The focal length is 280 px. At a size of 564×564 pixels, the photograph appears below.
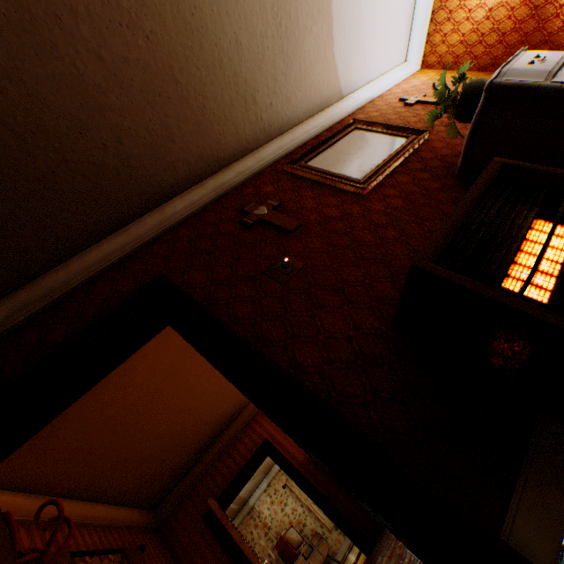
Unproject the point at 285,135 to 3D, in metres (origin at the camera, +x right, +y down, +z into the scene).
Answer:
(0.04, -1.80, 3.46)

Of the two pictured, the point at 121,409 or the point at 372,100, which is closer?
the point at 121,409

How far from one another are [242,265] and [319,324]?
31.4 inches

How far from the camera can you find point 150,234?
2543 mm

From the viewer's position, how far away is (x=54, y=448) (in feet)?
9.84

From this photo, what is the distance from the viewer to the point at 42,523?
302cm

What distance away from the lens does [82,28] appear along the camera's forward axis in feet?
5.90

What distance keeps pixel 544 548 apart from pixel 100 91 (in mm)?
3358

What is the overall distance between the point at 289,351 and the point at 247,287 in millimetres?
601

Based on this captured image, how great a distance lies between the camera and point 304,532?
9070 mm

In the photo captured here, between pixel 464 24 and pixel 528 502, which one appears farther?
pixel 464 24

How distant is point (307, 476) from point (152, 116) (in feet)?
19.9

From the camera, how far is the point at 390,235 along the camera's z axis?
87.2 inches

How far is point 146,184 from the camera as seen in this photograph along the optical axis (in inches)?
99.3

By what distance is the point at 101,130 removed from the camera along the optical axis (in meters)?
2.11

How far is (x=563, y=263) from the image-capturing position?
1.43 metres

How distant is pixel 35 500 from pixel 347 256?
4123 mm

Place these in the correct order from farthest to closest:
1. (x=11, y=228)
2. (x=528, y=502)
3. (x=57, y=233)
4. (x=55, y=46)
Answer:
(x=57, y=233), (x=11, y=228), (x=55, y=46), (x=528, y=502)

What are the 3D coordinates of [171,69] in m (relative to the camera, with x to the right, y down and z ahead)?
(-0.89, -1.71, 2.27)

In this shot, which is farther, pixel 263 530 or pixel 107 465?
pixel 263 530

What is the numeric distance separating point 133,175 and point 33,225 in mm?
811

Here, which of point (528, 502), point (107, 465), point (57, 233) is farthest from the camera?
point (107, 465)

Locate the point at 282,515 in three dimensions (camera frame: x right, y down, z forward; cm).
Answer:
(1, 781, 941)
